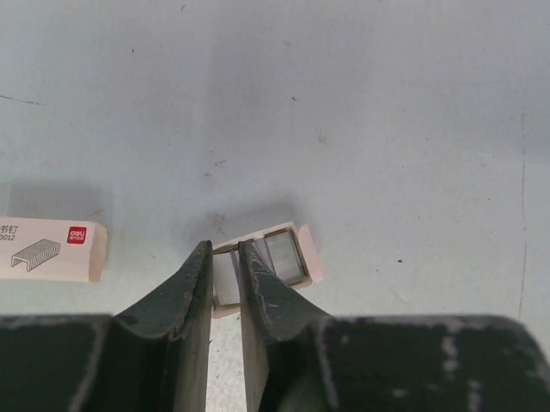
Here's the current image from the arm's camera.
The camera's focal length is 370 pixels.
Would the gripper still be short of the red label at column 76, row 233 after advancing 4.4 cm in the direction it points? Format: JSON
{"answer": false}
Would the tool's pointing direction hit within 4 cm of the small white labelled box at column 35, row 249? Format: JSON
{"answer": false}
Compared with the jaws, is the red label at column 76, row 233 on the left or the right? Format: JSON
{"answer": "left"}
